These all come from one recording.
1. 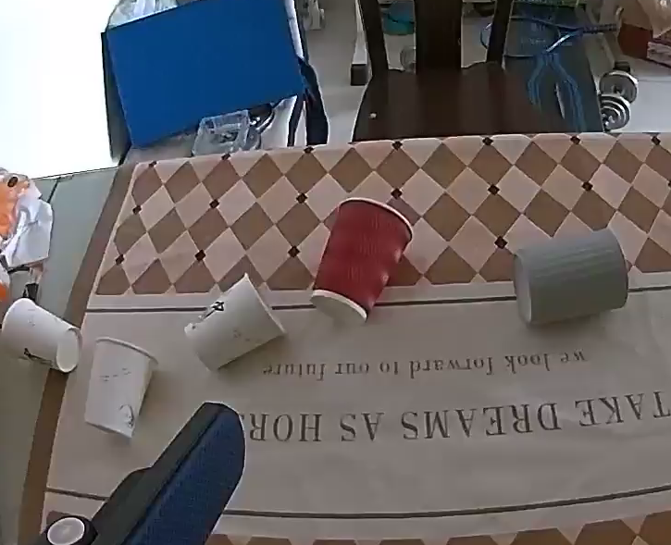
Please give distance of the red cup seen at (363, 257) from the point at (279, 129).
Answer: 79.9 cm
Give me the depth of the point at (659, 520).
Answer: 42.7 cm
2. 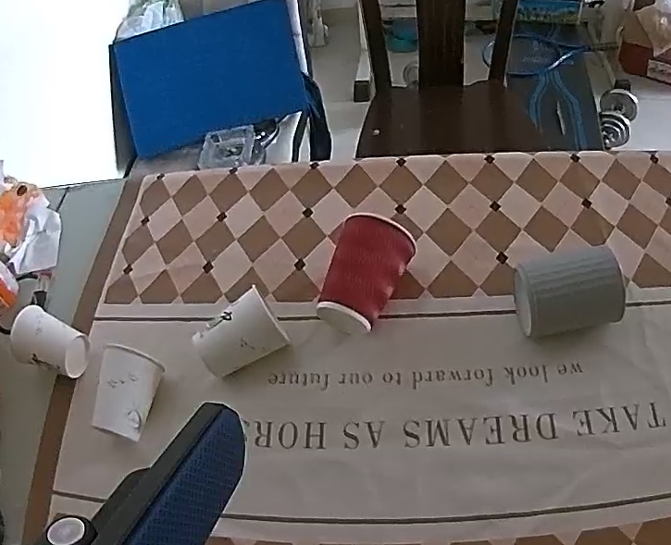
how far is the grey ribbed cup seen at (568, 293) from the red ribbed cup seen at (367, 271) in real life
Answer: 20.6 cm
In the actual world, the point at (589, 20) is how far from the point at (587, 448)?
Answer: 206.2 cm
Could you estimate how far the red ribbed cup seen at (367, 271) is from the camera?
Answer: 59.5 cm
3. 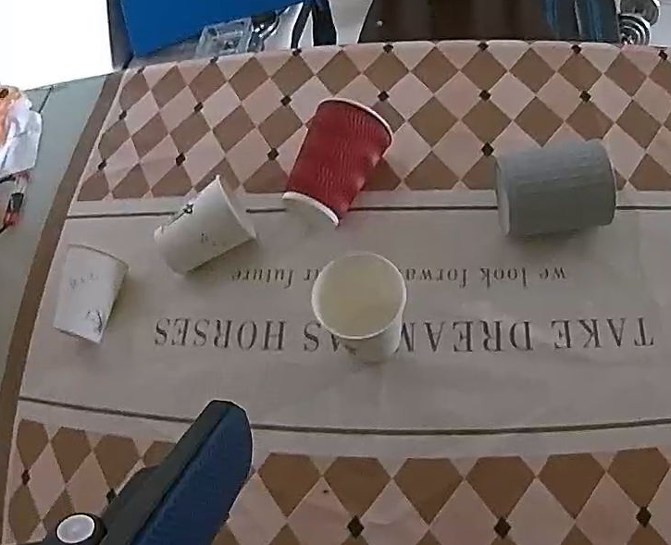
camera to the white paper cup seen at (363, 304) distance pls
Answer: 45.3 cm
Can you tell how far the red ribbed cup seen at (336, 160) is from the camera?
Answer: 54.6 cm
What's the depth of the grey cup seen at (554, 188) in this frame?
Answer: 47.7 cm
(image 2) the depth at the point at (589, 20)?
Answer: 199.0 cm
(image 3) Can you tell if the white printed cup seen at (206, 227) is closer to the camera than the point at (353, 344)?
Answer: No
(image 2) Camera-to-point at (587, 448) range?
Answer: 50.0 cm
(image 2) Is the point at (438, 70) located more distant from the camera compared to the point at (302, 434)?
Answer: Yes
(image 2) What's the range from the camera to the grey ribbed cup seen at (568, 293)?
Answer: 52.8 cm
